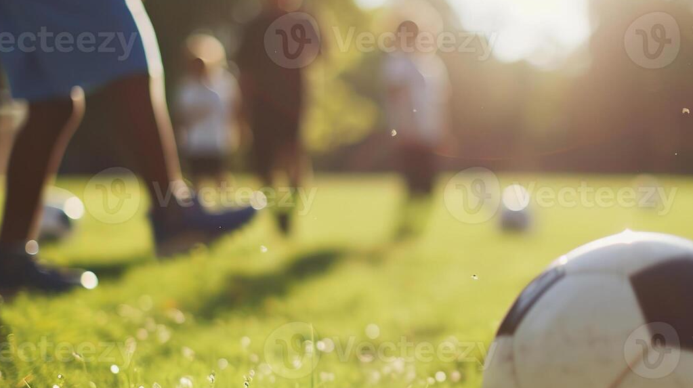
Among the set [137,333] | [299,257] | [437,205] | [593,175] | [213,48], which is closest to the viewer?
[137,333]

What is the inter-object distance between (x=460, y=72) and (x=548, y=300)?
42.1m

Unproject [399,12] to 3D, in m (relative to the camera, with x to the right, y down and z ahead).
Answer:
(0.67, -2.24, 8.88)

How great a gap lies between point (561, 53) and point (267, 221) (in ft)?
122

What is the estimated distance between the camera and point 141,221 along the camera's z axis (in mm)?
8684

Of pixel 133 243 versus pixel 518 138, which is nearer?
pixel 133 243

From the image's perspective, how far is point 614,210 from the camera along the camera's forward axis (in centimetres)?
1143

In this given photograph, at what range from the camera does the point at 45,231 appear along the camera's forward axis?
20.8 ft

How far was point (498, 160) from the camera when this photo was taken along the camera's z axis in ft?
132

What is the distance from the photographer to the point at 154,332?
3.18 metres

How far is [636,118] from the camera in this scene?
118 ft

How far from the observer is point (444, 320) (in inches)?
143

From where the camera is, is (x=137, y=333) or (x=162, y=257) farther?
(x=162, y=257)

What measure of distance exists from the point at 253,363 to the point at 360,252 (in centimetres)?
337

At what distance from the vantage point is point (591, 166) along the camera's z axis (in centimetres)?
3714

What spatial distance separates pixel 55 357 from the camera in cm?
253

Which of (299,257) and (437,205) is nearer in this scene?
(299,257)

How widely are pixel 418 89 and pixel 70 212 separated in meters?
4.24

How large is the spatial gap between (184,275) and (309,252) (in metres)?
1.63

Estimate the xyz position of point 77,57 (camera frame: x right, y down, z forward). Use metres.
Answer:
(-1.16, -0.59, 3.30)

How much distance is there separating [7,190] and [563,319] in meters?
2.75

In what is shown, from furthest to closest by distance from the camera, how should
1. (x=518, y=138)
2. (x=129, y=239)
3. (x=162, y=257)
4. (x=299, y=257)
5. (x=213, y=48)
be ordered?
(x=518, y=138), (x=213, y=48), (x=129, y=239), (x=299, y=257), (x=162, y=257)

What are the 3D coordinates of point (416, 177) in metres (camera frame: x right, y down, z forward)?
(0.96, -0.22, 9.67)
